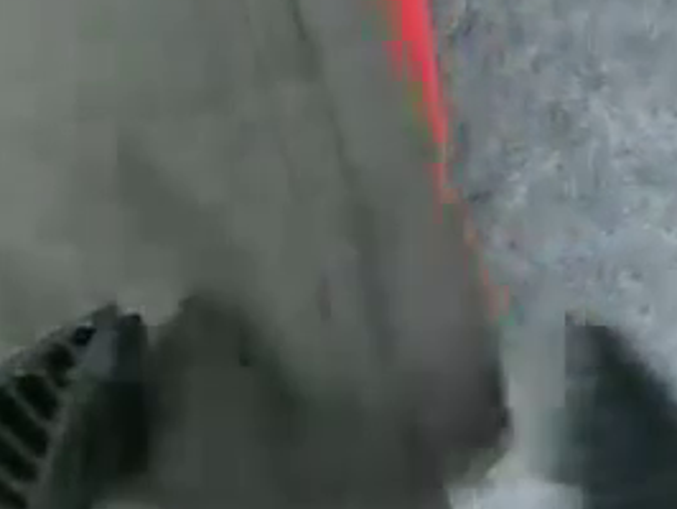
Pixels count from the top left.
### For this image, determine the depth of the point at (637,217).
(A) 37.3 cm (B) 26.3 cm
(B) 26.3 cm

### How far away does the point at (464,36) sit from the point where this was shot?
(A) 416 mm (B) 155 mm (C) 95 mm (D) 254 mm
(D) 254 mm

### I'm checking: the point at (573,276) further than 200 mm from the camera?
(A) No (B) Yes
(B) Yes

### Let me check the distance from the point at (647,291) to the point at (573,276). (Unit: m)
0.017 m.

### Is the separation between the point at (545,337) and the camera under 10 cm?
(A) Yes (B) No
(B) No

